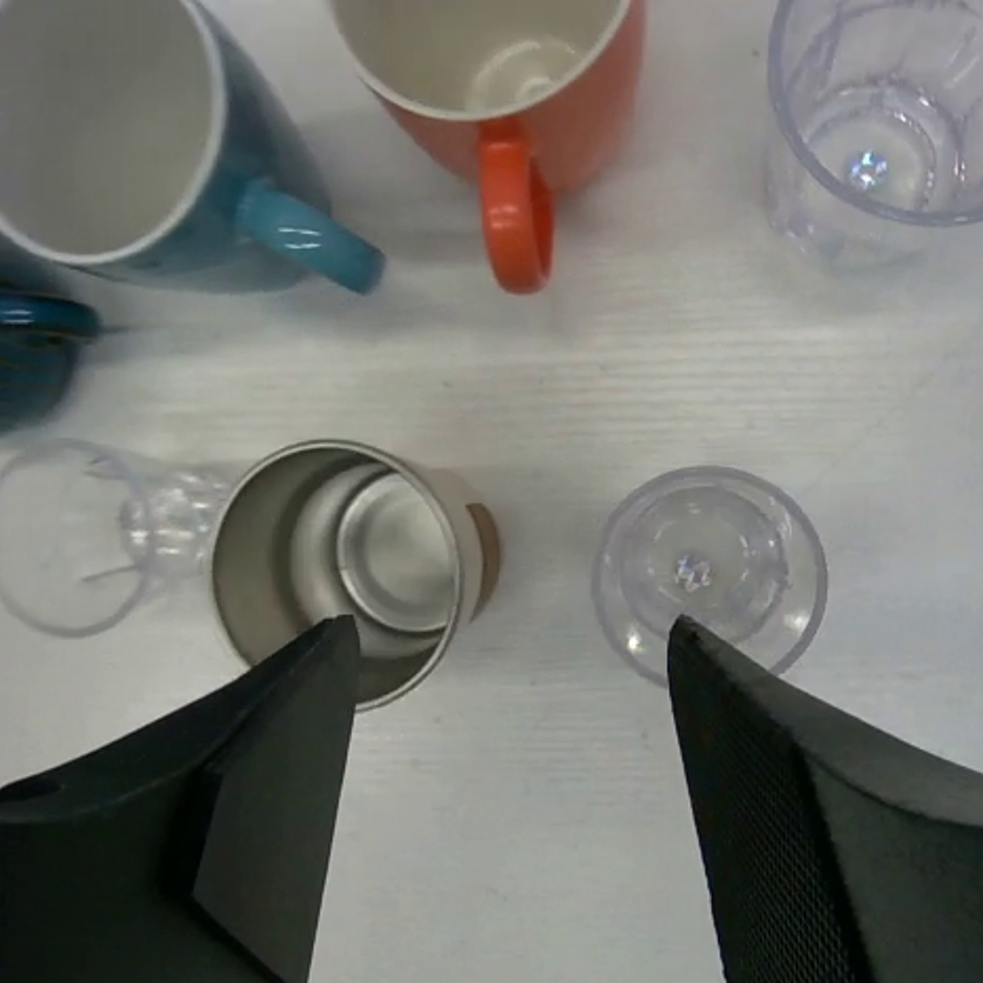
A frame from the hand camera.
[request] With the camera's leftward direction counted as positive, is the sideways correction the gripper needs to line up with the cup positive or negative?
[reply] positive
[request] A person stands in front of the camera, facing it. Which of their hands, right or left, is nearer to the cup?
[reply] right
